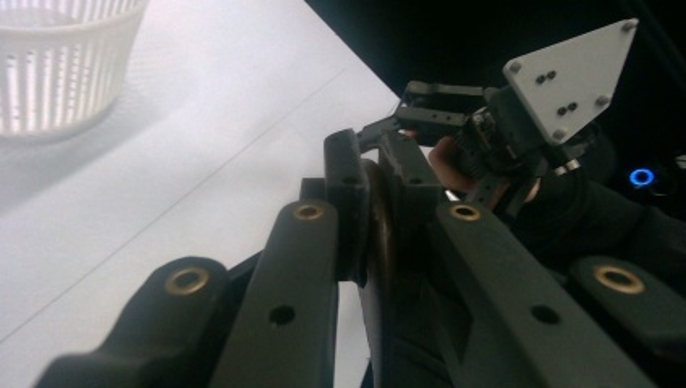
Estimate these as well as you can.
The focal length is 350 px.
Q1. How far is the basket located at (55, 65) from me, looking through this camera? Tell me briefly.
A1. Roughly 18.0 cm from the viewpoint.

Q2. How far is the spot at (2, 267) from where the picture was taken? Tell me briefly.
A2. 18.3 cm.

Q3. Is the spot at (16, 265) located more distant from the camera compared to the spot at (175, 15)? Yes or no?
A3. No.

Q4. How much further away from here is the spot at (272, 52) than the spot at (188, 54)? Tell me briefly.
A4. Roughly 8.6 cm.

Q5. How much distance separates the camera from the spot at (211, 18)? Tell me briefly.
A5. 38.4 cm, roughly.

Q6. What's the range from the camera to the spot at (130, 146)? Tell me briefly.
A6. It's about 25.8 cm away.

